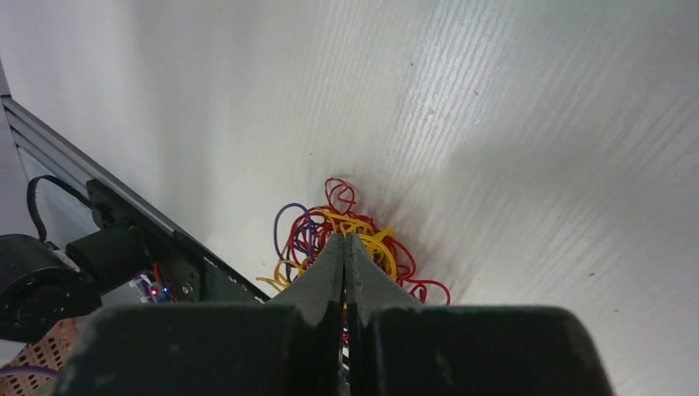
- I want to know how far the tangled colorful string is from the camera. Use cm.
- 21.1 centimetres
